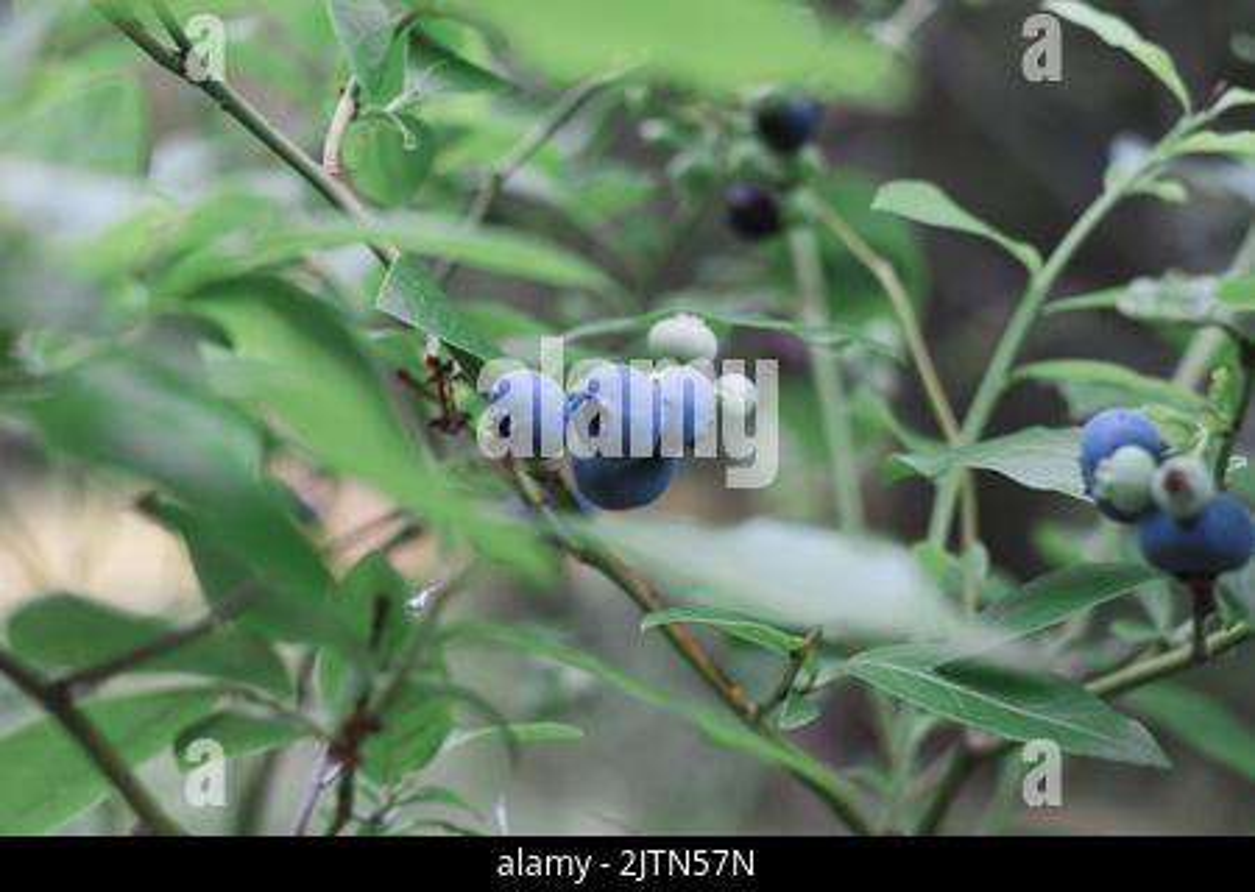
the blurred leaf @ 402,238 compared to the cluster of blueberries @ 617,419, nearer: the blurred leaf
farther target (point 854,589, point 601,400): point 601,400
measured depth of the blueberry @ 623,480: 27.6 centimeters
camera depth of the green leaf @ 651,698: 24.8 centimeters
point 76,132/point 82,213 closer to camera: point 82,213
